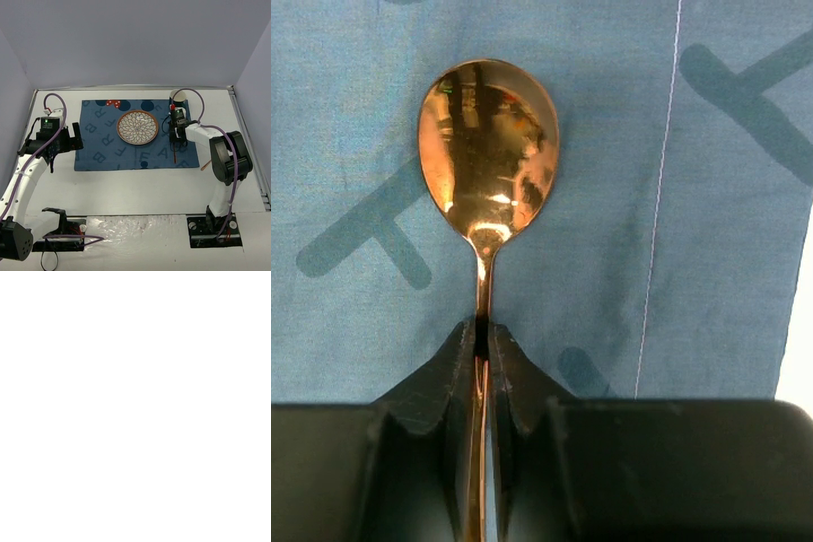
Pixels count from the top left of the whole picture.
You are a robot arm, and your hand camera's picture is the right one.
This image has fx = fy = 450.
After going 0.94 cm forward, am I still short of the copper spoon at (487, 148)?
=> yep
